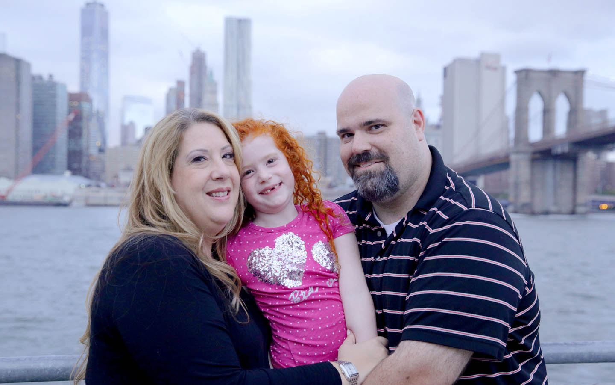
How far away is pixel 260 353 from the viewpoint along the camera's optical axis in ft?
4.22

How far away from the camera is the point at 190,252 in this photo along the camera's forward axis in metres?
1.18

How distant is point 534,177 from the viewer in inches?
1240

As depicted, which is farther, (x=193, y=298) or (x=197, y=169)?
(x=197, y=169)

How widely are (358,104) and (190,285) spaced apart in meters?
0.76

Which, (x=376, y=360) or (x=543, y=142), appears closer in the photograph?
(x=376, y=360)

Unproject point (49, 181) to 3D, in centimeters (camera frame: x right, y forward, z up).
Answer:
(-2769, 5662, 122)

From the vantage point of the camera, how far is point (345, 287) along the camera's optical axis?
1.48 metres

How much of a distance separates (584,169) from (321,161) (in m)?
34.0

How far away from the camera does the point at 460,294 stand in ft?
3.96

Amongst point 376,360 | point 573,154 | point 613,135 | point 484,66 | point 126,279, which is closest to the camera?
point 126,279

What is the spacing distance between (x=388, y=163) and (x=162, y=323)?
2.67 ft

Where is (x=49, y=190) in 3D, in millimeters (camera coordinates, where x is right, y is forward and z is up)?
(-27415, 55969, 249)

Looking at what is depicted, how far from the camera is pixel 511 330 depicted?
1.32m

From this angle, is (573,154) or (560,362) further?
(573,154)

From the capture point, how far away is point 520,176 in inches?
1158

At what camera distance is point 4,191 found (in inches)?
2191

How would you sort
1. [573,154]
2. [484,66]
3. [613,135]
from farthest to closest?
[484,66], [573,154], [613,135]

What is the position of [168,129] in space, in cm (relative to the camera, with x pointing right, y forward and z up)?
(-34, 130, 16)

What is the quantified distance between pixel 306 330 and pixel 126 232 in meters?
0.55

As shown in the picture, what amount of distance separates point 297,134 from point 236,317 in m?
0.71

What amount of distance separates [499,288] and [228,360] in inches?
24.6

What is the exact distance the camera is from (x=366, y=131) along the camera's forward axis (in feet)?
5.19
